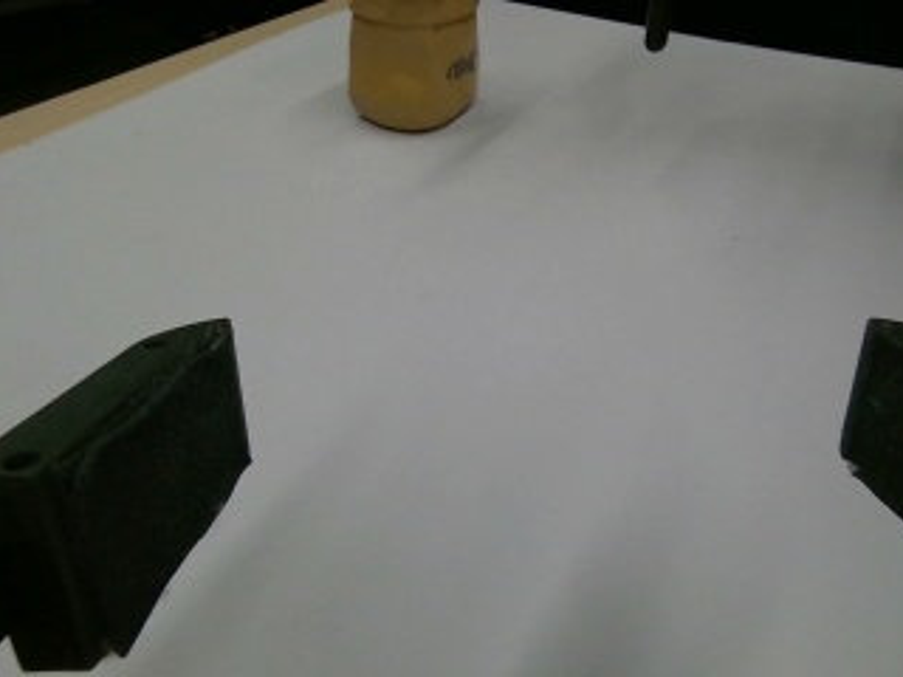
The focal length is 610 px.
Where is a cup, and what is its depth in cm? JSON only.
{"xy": [416, 66], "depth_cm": 33.9}
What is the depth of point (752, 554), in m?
0.179
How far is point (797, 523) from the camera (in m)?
0.187
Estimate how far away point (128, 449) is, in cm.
6.7
